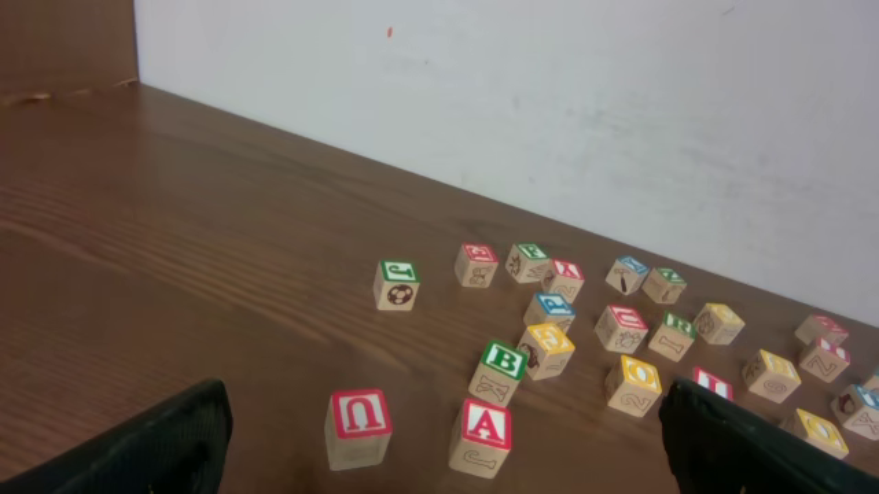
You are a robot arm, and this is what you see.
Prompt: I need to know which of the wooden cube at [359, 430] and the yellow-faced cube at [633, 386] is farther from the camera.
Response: The yellow-faced cube sits farther back.

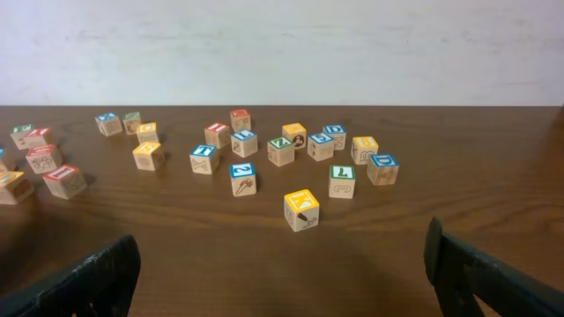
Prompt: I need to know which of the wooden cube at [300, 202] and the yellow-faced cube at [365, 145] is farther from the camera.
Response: The yellow-faced cube sits farther back.

